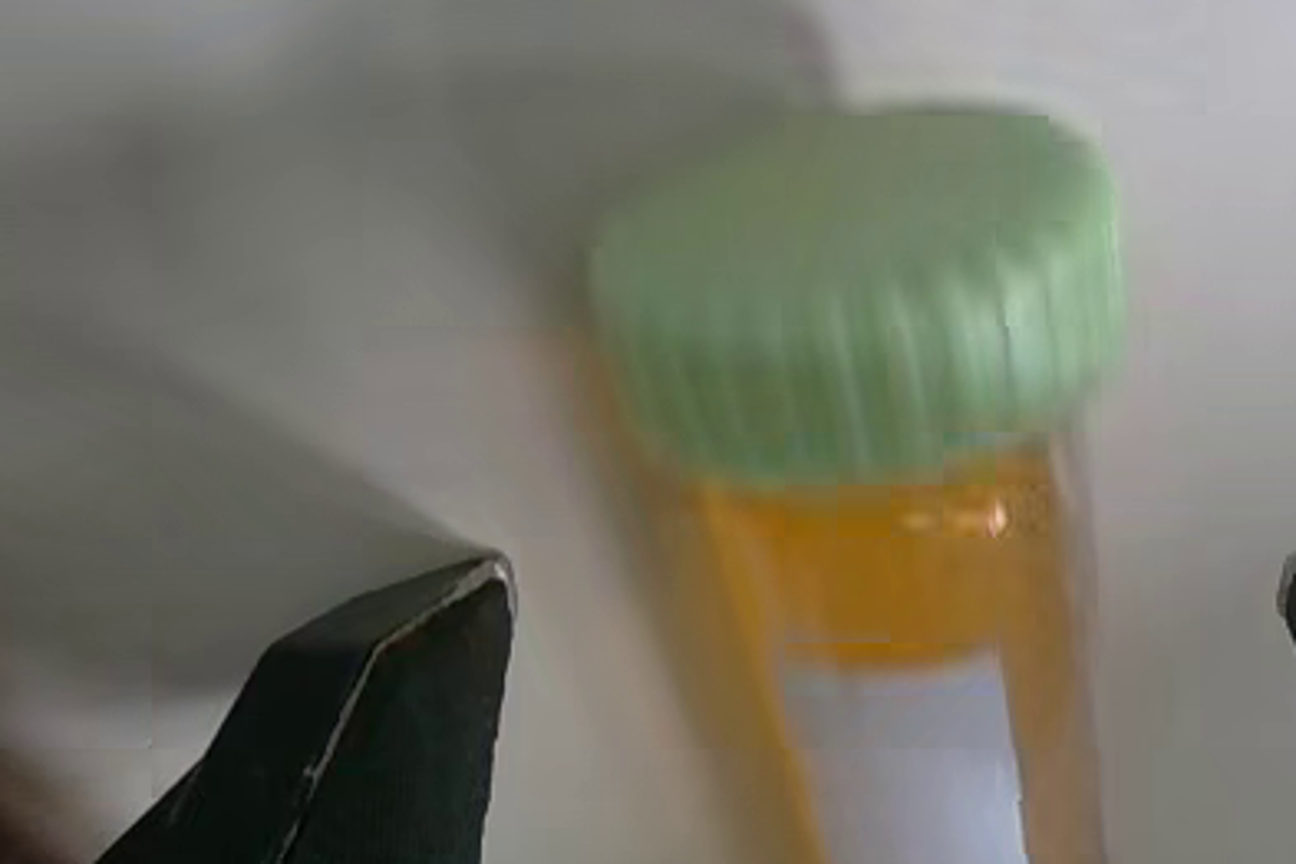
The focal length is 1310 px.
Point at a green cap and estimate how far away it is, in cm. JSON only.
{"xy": [868, 295], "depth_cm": 7.3}
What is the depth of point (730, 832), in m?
0.125
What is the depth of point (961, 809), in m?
0.098
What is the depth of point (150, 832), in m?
0.066
